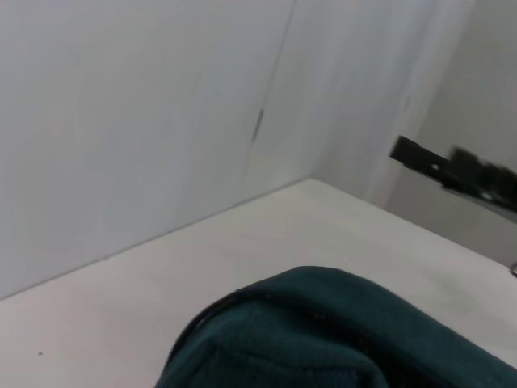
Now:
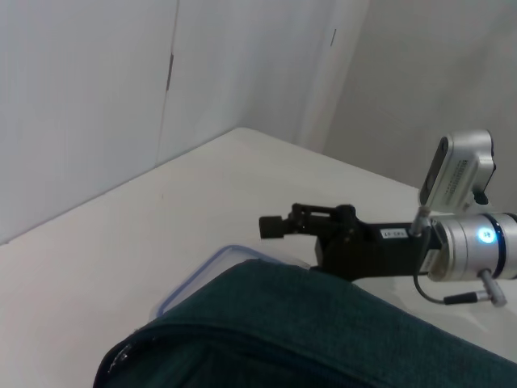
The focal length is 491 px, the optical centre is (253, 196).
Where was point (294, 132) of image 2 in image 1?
[360, 189]
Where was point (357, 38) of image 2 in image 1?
[429, 104]
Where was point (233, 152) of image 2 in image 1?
[303, 201]
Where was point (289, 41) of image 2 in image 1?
[365, 104]
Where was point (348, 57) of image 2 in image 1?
[419, 122]
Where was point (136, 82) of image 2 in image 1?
[229, 132]
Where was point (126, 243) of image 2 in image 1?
[205, 272]
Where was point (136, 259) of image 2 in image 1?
[213, 287]
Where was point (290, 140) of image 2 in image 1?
[355, 195]
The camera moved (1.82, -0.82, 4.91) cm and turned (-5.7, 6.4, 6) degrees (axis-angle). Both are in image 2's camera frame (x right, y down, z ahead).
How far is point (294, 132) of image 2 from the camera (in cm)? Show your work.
In image 1: (360, 189)
Lens distortion: small
Corrected for the turn = (360, 189) rotated by (5.7, -6.4, -6) degrees = (300, 132)
Shift in x = 300 - 294 = 6 px, too small to triangulate
Depth by eye ≈ 120.8 cm
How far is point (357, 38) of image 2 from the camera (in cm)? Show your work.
In image 1: (429, 104)
Lens distortion: small
Corrected for the turn = (429, 104) rotated by (5.7, -6.4, -6) degrees = (360, 41)
Shift in x = 360 - 357 = 3 px, too small to triangulate
Depth by eye ≈ 145.5 cm
